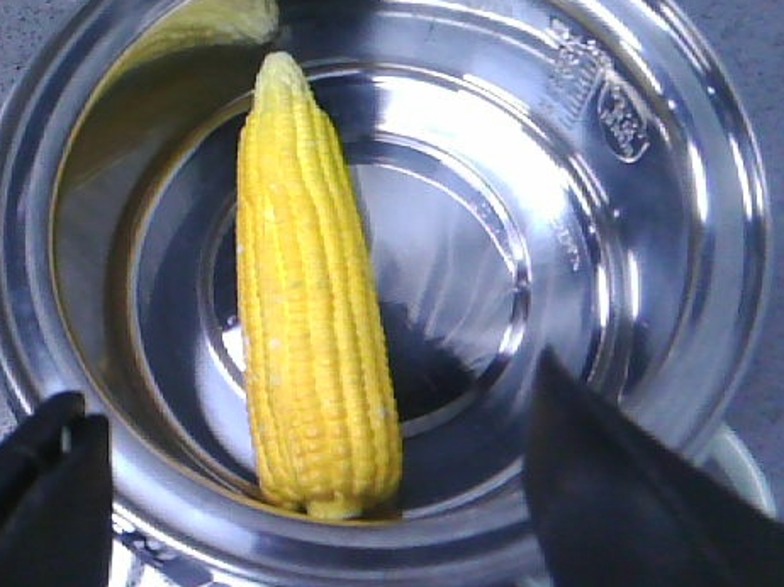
Input: To find the pot at (548, 143) in a copy of this photo rotated 180 degrees, should you look on the left or right?
(A) left
(B) right
Output: (A) left
Input: If you were aiming the camera, would you swing it right or left to put the pot at (548, 143) dead centre?
(A) left
(B) right
Output: (B) right
